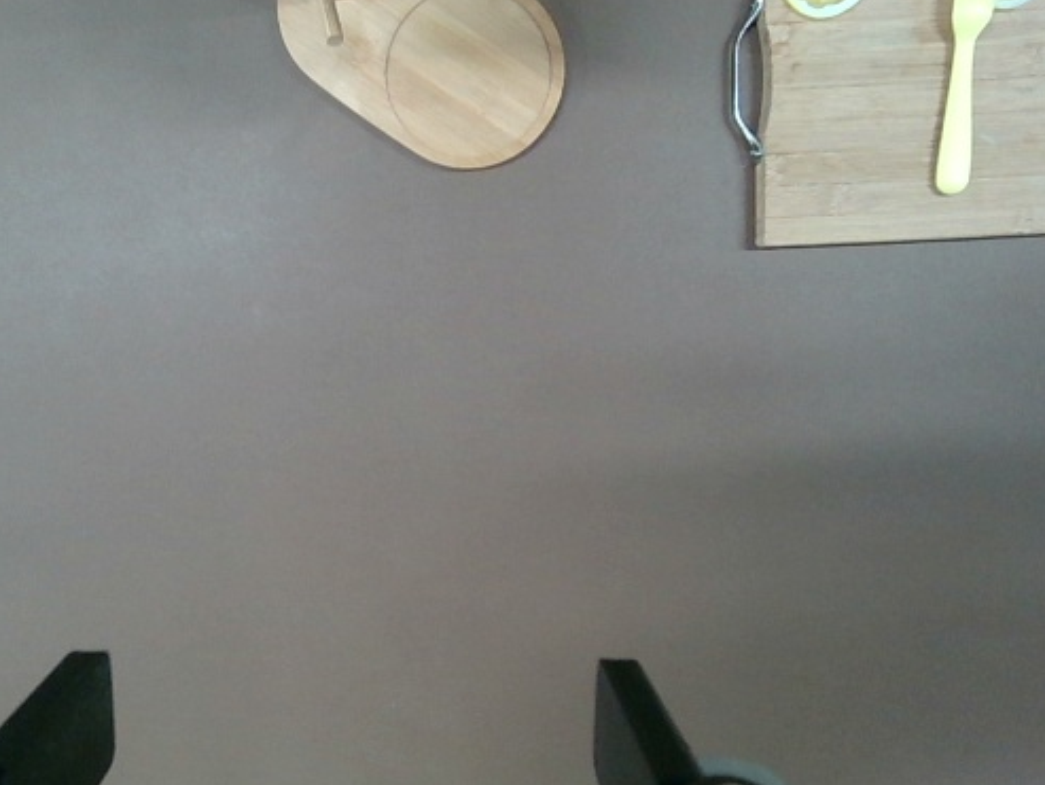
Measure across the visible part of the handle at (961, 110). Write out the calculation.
True size ≈ 10.4 cm
Edges: (949, 194), (971, 41)
Size in the image = √((971 - 949)² + (194 - 41)²) = 155 px
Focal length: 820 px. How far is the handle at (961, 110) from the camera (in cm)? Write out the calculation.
Depth = focal length × true size / size in the image = 820 × 10.4 / 155 = 55.0 cm
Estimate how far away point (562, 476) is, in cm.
63.6
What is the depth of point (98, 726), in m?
0.148
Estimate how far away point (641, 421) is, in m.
0.629
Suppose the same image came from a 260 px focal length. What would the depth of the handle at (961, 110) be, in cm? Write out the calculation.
Depth = focal length × true size / size in the image = 260 × 10.4 / 155 = 17.4 cm
